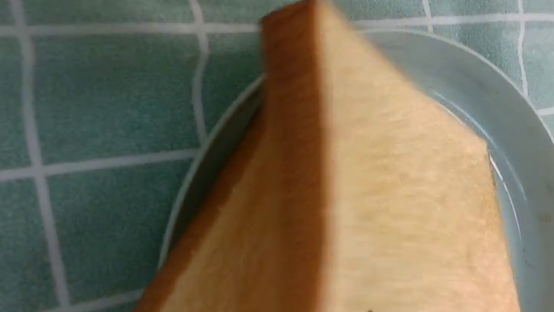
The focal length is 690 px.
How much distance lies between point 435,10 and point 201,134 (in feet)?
0.380

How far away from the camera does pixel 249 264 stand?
0.540 feet

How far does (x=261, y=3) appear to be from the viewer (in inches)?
9.16

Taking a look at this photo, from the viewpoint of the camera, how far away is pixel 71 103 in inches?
7.77

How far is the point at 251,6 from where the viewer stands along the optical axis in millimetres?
230

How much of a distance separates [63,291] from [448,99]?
0.500 feet

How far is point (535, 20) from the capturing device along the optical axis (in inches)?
11.91

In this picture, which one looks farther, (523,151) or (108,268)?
(523,151)

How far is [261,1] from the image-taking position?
0.233 m

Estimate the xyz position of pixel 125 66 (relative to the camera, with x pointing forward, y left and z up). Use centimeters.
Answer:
(20.6, 4.3, 2.6)

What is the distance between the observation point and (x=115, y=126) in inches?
7.98

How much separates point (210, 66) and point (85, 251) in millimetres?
68

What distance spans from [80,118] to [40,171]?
19mm

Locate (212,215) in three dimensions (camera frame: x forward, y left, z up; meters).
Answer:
(0.167, 0.016, -0.014)

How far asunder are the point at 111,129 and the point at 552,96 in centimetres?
20.2

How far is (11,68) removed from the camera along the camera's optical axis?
18.9 centimetres

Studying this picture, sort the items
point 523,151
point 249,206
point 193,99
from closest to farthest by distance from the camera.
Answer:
point 249,206 < point 193,99 < point 523,151

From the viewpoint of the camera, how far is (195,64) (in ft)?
0.715

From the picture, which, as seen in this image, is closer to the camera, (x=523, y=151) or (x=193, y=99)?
(x=193, y=99)

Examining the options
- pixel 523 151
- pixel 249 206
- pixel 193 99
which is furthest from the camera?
pixel 523 151

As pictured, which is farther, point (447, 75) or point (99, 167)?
point (447, 75)

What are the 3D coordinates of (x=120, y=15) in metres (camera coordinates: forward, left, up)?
(0.207, 0.045, 0.040)

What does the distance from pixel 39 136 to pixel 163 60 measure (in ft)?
0.140
